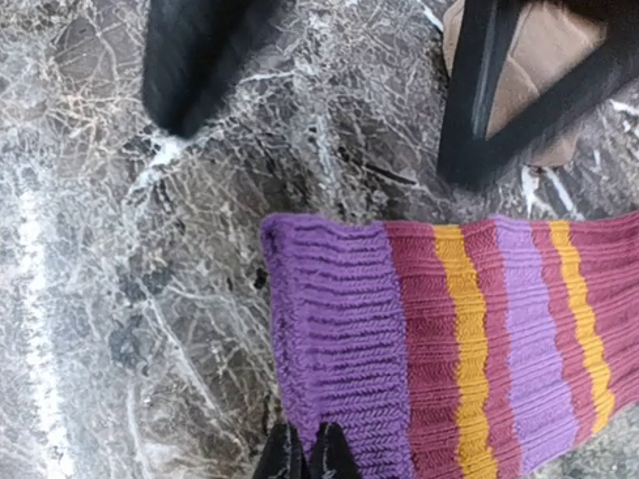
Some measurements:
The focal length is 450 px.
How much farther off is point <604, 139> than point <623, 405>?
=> ~5.9 centimetres.
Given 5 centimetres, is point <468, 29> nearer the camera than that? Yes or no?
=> No.
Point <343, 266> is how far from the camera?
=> ~11.2 centimetres.
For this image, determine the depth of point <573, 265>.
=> ~13.6 centimetres.
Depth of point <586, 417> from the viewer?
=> ~11.9 centimetres.
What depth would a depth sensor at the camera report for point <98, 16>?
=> ~12.9 centimetres.
